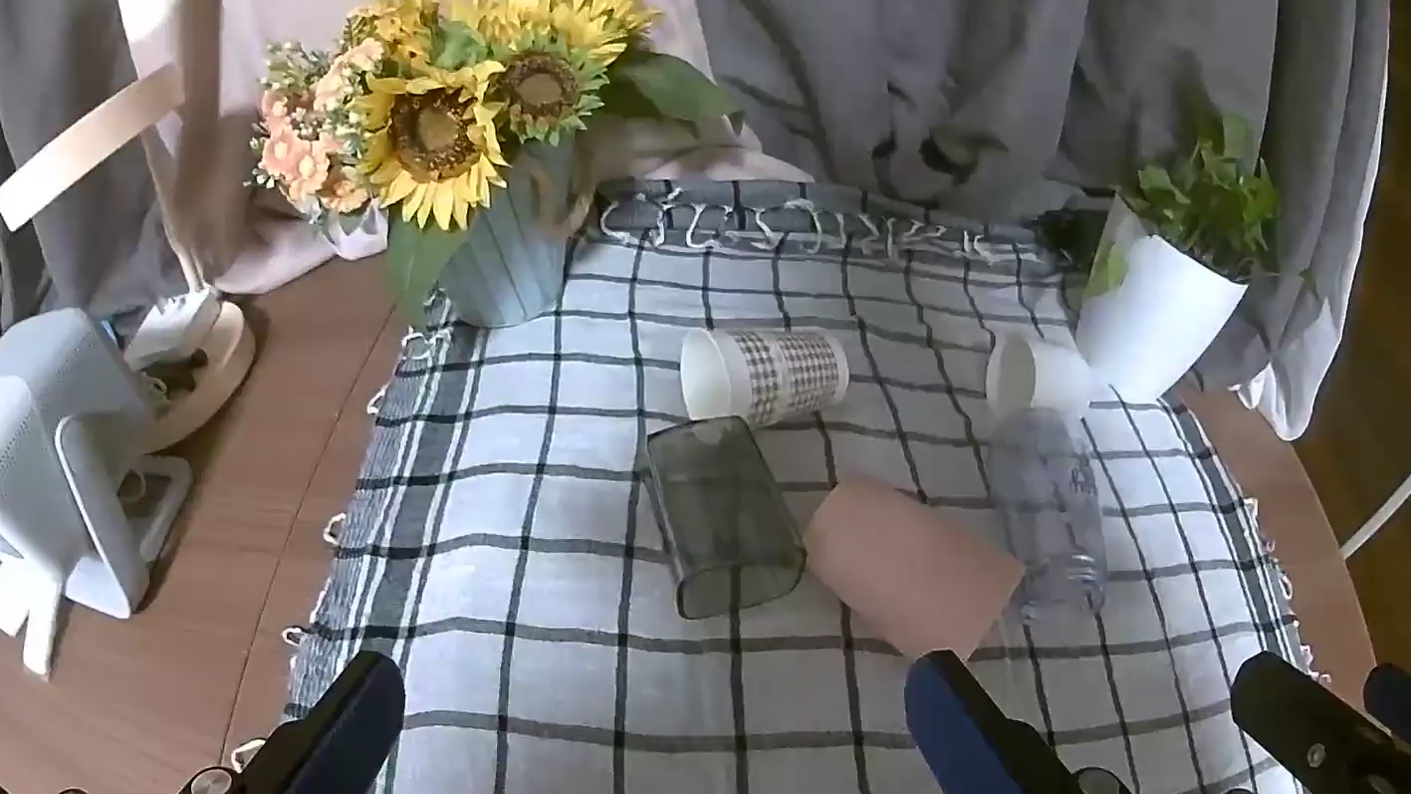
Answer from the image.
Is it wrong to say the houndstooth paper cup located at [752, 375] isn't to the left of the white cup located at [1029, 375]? yes
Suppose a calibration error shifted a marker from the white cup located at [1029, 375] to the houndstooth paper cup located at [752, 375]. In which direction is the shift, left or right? left
